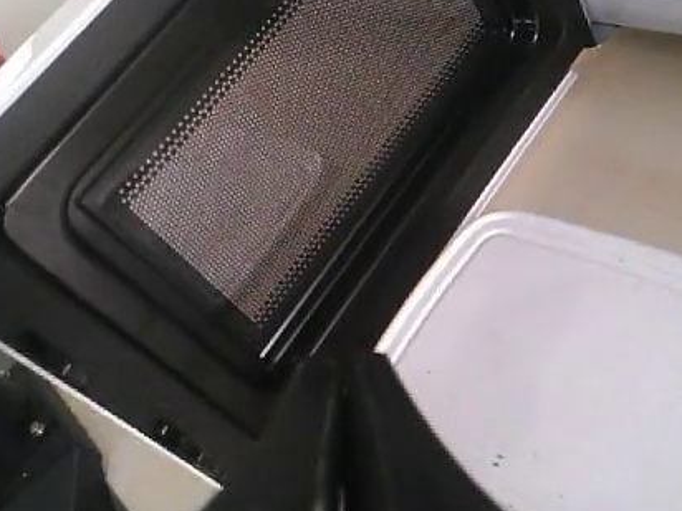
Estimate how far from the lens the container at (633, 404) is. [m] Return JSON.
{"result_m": 0.386}
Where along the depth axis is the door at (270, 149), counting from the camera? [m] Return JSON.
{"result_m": 0.401}
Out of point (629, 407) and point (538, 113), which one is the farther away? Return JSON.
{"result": "point (538, 113)"}
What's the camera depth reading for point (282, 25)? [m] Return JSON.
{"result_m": 0.383}
